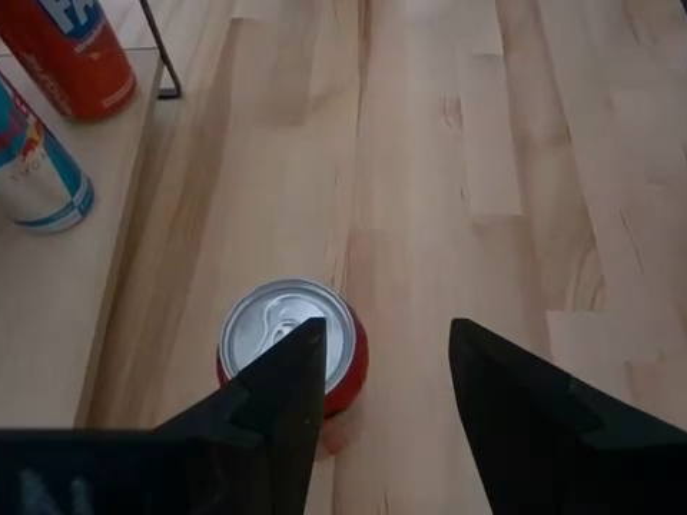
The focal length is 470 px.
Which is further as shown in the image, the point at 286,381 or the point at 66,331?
the point at 66,331

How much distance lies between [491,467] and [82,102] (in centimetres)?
35.6

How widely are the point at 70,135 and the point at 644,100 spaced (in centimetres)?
47.9

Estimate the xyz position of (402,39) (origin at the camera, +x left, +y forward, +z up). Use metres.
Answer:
(-0.059, 0.460, 0.217)

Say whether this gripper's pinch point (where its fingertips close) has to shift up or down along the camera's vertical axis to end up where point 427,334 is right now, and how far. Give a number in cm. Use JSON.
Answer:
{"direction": "down", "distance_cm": 3.1}

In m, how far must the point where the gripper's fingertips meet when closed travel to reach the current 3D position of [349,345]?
0.075

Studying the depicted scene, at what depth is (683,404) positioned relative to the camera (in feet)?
0.933

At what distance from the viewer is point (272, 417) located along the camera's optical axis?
0.062 metres

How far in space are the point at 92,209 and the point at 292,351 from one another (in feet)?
0.916

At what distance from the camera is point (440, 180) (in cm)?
37.3

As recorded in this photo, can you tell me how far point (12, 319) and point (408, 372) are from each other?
0.790 ft

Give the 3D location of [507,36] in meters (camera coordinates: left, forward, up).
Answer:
(-0.163, 0.459, 0.220)

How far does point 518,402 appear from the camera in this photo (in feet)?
0.236

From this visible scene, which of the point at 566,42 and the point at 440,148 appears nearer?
the point at 440,148

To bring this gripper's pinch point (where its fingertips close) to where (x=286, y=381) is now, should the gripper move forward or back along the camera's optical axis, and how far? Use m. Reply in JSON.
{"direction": "back", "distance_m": 0.036}

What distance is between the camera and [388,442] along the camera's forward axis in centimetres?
27.8

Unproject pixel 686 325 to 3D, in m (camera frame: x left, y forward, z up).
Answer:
(-0.233, 0.309, -0.046)

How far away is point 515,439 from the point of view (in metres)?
0.073

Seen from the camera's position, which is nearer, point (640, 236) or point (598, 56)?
point (640, 236)

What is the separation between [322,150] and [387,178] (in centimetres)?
6.0

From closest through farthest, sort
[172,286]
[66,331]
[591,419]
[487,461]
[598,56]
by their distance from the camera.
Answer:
[591,419] < [487,461] < [66,331] < [172,286] < [598,56]

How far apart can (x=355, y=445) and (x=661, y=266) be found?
0.254m

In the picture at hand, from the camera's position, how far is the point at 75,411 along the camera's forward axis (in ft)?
0.807

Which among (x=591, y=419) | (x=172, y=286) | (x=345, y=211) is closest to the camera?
(x=591, y=419)

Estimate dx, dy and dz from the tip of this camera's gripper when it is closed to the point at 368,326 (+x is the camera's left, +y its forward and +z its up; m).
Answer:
(-0.005, 0.205, -0.027)

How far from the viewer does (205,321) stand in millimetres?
318

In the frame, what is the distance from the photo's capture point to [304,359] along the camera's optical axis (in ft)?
0.267
